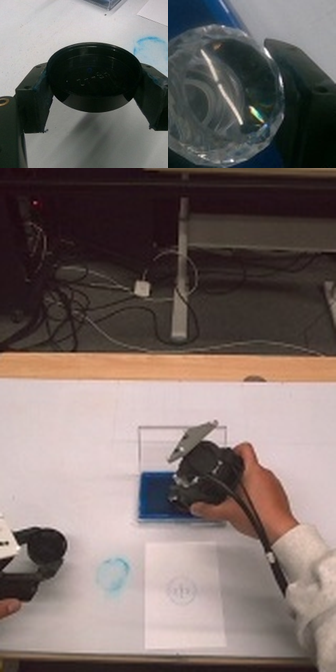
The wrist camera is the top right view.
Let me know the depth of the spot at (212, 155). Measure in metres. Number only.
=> 0.083
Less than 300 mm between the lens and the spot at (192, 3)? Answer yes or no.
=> yes
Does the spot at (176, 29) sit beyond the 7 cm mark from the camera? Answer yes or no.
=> yes
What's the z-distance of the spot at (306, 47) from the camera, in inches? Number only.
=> 7.3
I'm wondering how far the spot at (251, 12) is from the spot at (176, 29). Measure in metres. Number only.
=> 0.049
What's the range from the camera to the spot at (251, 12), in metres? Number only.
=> 0.176
